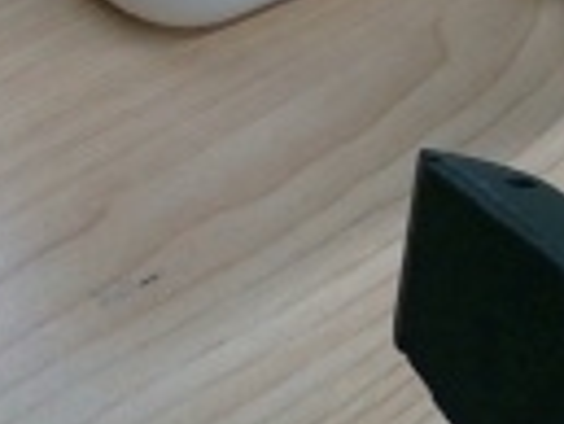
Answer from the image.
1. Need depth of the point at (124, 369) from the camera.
21 cm, roughly.
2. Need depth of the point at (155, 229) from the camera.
24 cm, roughly.
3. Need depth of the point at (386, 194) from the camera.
27 cm, roughly.
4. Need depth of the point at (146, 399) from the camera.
21 cm, roughly.
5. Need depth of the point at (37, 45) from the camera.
26 cm, roughly.
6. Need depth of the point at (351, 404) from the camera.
23 cm, roughly.
